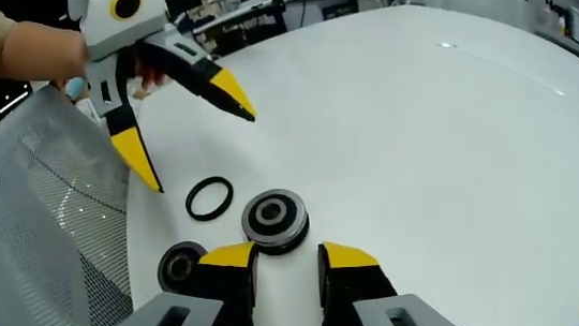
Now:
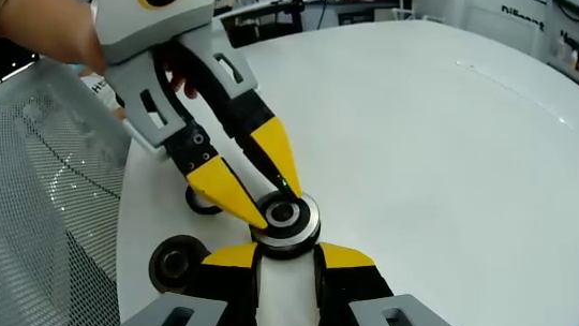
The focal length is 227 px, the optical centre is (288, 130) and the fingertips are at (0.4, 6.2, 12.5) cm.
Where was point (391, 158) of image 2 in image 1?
[378, 147]
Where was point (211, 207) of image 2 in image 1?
[209, 213]
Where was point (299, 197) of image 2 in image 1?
[285, 195]
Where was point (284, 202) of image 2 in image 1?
[272, 200]
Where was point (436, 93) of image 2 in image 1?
[421, 78]
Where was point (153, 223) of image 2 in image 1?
[159, 234]
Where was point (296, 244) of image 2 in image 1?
[287, 239]
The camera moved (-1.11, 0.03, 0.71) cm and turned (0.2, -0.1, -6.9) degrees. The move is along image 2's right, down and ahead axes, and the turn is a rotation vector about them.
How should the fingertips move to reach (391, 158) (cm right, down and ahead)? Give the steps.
Match in image 1: (378, 147)
Lens distortion: too large to triangulate
Estimated depth ≈ 17.7 cm
Right of the camera ≈ 8.8 cm
Down from the camera ≈ 2.3 cm
From the fingertips = (right, down, depth) - fingertips = (8.8, 2.3, 17.7) - (0.4, 6.2, 12.5) = (8.4, -3.9, 5.2) cm
Between the fingers? no
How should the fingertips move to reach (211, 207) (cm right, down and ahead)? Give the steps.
Match in image 1: (209, 213)
Lens distortion: too large to triangulate
Estimated depth ≈ 15.3 cm
Right of the camera ≈ -5.6 cm
Down from the camera ≈ 5.6 cm
From the fingertips = (right, down, depth) - fingertips = (-5.6, 5.6, 15.3) - (0.4, 6.2, 12.5) = (-6.0, -0.6, 2.8) cm
Between the fingers? no
